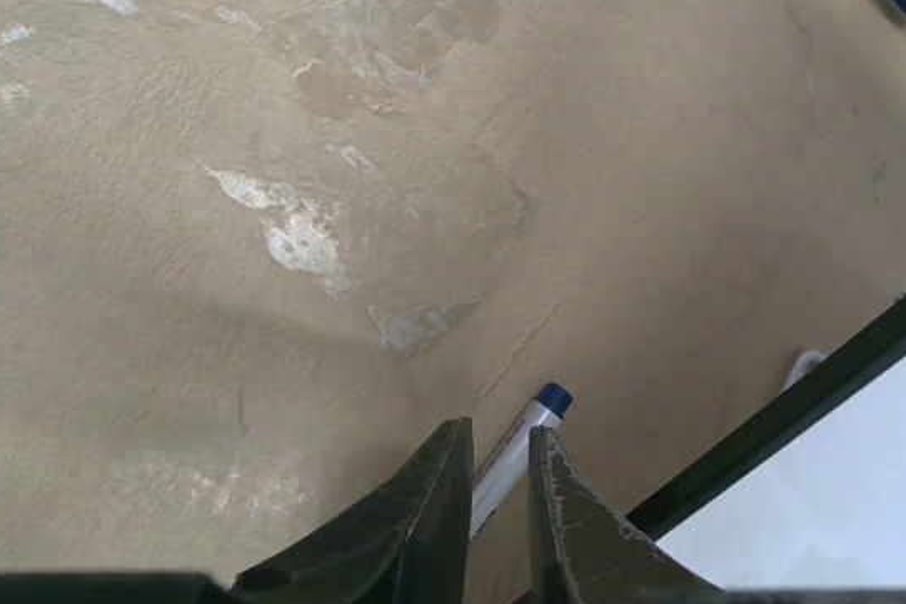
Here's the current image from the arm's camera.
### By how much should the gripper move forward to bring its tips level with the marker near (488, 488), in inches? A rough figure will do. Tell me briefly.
1 inch more.

